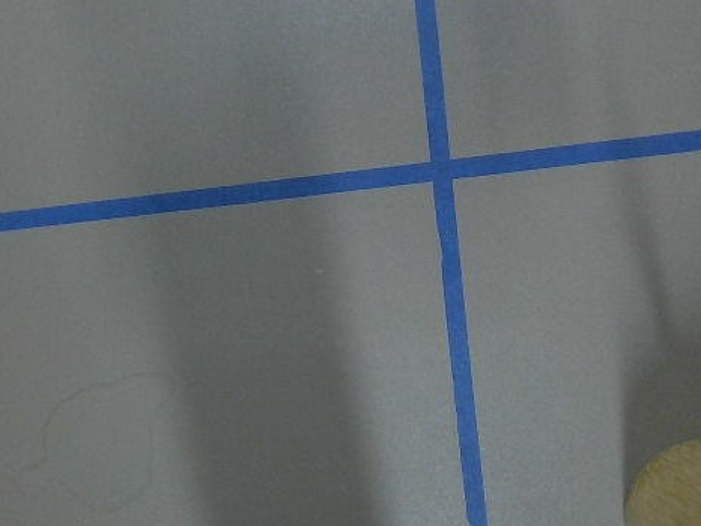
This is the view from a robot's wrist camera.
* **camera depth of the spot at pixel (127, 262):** 37.1 cm
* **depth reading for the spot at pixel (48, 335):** 37.8 cm
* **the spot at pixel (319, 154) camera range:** 35.5 cm
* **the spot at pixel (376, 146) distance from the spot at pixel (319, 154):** 3.0 cm
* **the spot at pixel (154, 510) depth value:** 38.0 cm
